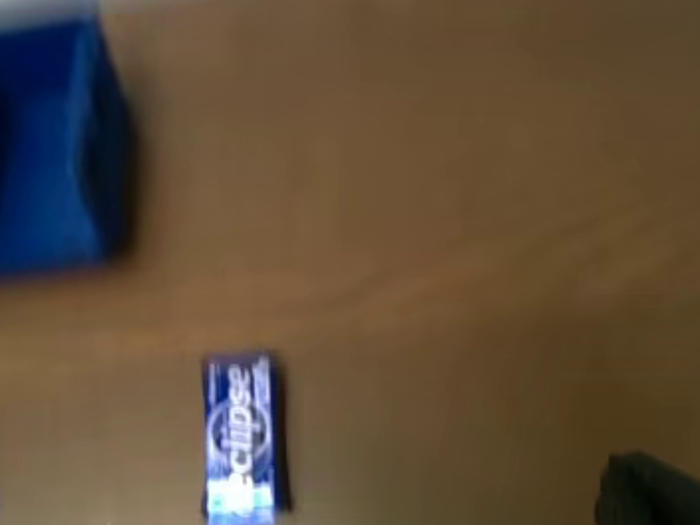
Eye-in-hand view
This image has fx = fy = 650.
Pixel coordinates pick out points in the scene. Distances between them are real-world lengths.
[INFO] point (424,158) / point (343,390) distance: 0.162 m
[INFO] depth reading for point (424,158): 0.418 m
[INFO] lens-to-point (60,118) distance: 0.441 m
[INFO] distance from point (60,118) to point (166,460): 0.258 m
